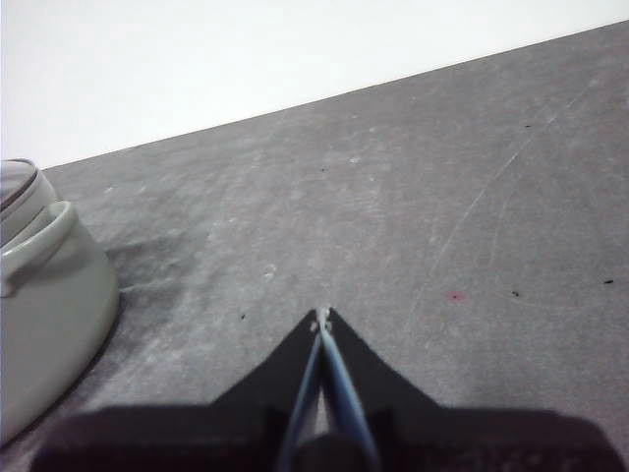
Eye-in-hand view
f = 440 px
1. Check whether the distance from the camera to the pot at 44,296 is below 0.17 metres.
nope
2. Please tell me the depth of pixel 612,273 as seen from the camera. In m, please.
0.269 metres
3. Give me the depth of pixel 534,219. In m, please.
0.331 metres
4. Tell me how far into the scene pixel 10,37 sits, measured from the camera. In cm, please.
78.0 centimetres
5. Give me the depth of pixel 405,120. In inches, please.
22.3 inches
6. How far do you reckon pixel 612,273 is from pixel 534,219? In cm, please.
7.3 centimetres
